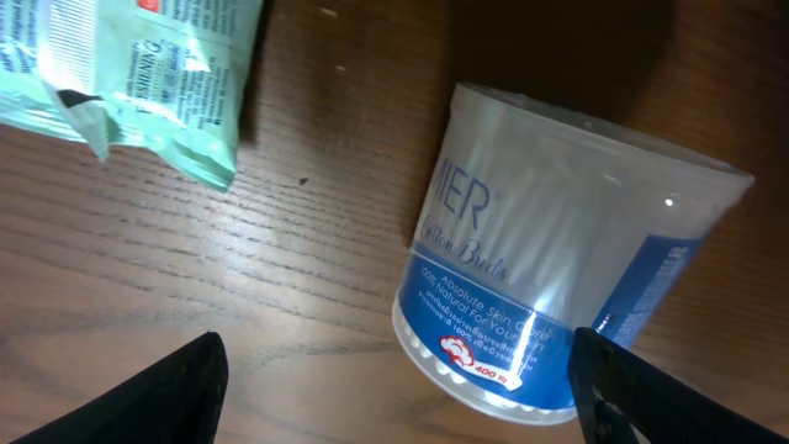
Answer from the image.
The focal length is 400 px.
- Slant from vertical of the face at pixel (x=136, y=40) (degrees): 79
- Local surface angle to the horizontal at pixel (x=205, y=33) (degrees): 31
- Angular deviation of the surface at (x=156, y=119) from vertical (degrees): 65
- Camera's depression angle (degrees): 64
